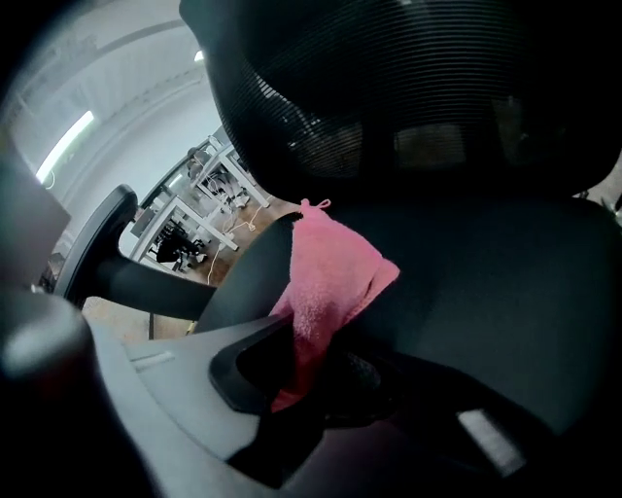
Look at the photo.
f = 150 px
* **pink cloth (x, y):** (326, 288)
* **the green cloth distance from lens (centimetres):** Green cloth not found.
